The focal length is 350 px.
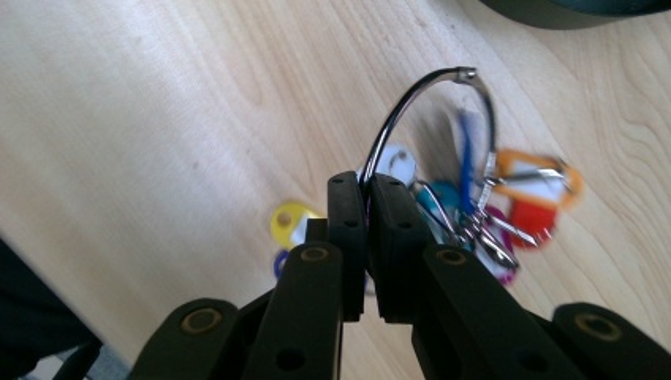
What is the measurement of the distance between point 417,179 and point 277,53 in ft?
0.28

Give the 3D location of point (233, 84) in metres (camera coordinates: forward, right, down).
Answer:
(0.148, -0.044, -0.045)

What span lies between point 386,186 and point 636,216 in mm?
166

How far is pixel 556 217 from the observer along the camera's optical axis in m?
0.18

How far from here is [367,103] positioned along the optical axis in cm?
15.5

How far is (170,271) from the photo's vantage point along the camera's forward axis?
6.70 inches

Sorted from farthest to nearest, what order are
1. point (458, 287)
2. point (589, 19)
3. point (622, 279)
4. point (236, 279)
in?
point (622, 279) > point (236, 279) > point (589, 19) > point (458, 287)

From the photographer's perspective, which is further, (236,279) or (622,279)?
(622,279)

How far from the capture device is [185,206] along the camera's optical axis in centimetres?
16.1

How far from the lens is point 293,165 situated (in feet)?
0.52

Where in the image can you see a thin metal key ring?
[412, 106]

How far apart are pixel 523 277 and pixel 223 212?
6.41 inches

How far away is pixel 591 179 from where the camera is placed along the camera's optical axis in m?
0.17

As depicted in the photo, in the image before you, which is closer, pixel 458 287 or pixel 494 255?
pixel 458 287

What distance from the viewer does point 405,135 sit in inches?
6.31

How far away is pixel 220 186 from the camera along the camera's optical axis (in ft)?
0.52

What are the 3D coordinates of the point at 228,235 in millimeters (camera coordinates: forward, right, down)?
(167, -52, 22)

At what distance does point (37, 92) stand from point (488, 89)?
0.641 feet
